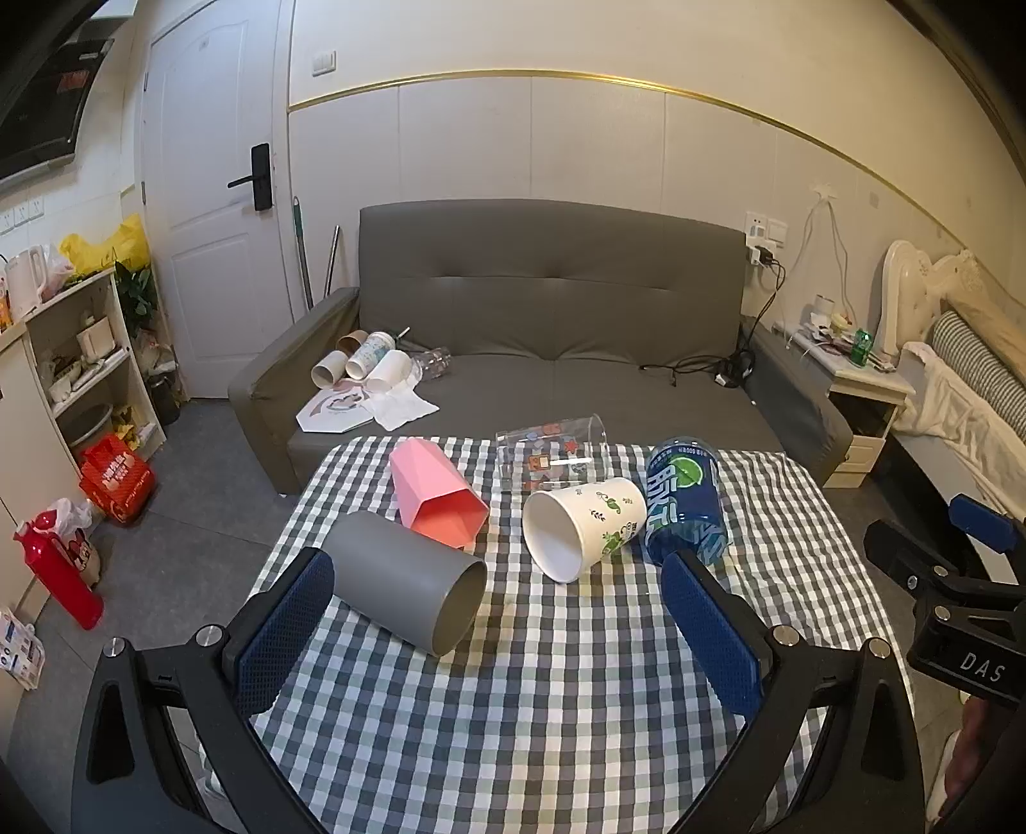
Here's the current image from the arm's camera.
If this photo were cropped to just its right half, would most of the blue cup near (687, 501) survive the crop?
Yes
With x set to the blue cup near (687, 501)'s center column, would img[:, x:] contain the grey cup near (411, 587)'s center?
No
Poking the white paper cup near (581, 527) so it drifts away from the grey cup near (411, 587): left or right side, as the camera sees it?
Left
